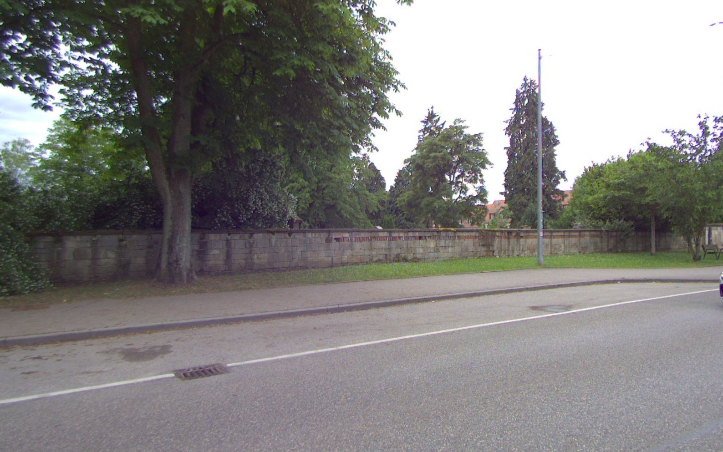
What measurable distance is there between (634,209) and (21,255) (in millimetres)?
31298

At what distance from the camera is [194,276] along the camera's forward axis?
11710 millimetres

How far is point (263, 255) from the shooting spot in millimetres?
14589

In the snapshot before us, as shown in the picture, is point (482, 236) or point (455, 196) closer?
point (482, 236)

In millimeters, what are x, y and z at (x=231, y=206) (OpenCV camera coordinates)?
(-4064, -600, 14089)

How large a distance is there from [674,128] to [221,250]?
63.7 feet

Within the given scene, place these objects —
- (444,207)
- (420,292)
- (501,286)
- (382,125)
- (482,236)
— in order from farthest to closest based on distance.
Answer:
1. (444,207)
2. (482,236)
3. (382,125)
4. (501,286)
5. (420,292)

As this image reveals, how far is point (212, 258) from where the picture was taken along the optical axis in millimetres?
13820

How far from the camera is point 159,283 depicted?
11060 mm

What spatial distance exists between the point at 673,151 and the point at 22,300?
2326 cm

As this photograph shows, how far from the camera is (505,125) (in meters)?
55.5

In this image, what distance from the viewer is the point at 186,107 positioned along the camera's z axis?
12.0 meters

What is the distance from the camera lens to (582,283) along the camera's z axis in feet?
41.5

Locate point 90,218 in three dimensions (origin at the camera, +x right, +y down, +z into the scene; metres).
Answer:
(-8.23, -0.21, 13.66)

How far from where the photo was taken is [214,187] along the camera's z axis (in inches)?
537

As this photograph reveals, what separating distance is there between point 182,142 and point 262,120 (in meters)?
8.12

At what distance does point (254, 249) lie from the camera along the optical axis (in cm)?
1443

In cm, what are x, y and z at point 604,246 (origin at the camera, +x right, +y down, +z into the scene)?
(1448, 116, 2661)

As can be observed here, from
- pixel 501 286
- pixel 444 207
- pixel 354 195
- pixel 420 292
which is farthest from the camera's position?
pixel 444 207

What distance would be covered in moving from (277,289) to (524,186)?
158ft

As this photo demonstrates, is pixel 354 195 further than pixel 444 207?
No

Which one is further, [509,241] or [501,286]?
[509,241]

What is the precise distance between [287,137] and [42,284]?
22.8 ft
